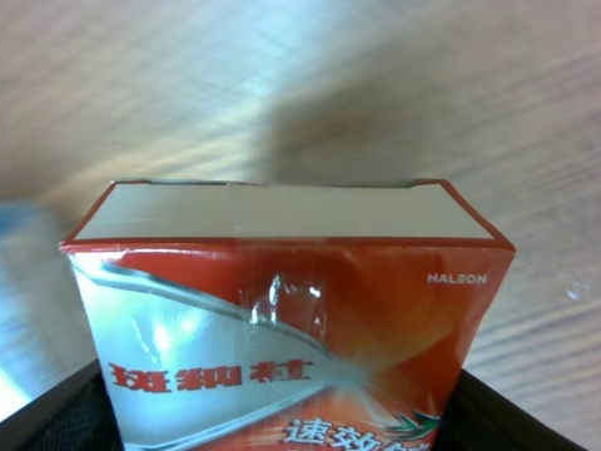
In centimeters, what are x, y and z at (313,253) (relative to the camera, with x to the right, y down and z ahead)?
(0.2, 0.4, 6.4)

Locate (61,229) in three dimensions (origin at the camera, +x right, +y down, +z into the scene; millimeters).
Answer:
(-136, 2, 221)

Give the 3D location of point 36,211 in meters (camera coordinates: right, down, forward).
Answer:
(-0.149, -0.008, 0.218)

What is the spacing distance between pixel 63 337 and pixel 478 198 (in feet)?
0.848

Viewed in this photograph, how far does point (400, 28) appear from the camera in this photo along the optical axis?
0.176 meters

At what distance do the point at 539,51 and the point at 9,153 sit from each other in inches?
10.27

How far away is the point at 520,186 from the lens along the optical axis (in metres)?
0.200

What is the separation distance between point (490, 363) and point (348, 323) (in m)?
0.208

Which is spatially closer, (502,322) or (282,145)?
(282,145)

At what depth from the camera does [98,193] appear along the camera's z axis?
0.212 meters

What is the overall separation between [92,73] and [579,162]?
23.2 centimetres

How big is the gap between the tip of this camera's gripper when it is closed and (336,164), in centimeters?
12.6

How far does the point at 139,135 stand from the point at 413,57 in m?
0.135

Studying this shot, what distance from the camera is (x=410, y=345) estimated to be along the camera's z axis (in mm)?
70

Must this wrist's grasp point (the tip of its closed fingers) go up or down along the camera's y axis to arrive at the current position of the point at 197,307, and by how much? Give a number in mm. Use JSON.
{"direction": "up", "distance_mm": 21}

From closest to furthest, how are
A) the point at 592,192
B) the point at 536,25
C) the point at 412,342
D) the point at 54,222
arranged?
the point at 412,342
the point at 536,25
the point at 592,192
the point at 54,222

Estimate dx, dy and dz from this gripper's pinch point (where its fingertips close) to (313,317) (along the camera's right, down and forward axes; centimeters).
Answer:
(1.0, -1.9, -2.8)

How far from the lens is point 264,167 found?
0.202m

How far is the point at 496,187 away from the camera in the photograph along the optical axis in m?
0.200

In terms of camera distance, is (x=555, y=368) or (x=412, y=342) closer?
(x=412, y=342)

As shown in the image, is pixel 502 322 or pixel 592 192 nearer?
pixel 592 192

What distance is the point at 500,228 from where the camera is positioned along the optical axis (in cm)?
20.8

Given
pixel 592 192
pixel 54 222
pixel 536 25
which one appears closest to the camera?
pixel 536 25

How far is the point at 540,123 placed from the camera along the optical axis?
0.189 metres

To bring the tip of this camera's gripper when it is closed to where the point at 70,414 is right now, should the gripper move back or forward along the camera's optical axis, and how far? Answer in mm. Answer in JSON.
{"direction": "back", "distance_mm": 29}

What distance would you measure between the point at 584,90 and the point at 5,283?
32.4cm

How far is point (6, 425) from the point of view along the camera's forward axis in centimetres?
5.7
